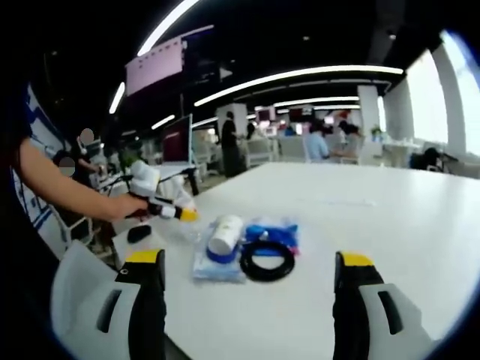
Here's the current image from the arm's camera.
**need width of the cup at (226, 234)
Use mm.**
59 mm

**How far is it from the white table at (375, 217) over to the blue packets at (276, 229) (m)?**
0.308 m

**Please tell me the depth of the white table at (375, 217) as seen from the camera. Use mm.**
346 mm

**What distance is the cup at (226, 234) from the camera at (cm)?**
31.2 cm

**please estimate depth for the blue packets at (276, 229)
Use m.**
0.353 m

